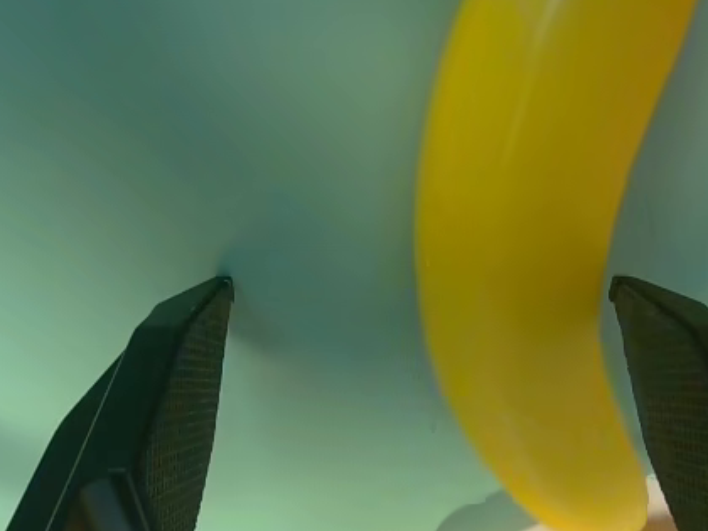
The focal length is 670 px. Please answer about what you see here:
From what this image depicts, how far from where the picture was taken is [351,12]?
121mm

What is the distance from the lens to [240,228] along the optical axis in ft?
0.44

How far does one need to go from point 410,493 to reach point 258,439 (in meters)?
0.05

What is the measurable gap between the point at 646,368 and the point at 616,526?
66mm

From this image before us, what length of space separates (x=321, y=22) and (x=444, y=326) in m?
0.06

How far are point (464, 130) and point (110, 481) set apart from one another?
0.08m

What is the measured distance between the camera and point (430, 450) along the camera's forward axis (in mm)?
175

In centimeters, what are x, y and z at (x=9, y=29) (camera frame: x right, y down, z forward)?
(-5.8, -4.0, 11.1)

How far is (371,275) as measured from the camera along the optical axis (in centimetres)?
14.7

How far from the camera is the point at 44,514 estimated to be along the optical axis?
0.234 ft

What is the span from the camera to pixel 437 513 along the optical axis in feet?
0.61

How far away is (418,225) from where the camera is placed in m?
0.13

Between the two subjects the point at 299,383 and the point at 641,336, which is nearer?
the point at 641,336

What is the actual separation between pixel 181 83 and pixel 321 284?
0.167 feet

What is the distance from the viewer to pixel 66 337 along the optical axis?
138mm

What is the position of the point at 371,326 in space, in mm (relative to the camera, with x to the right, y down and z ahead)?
(4, 14, 153)

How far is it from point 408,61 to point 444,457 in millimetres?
105

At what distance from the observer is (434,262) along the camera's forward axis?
12.9cm

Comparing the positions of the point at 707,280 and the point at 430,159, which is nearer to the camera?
the point at 430,159

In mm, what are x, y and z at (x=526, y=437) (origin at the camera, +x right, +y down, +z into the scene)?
(37, 36, 139)
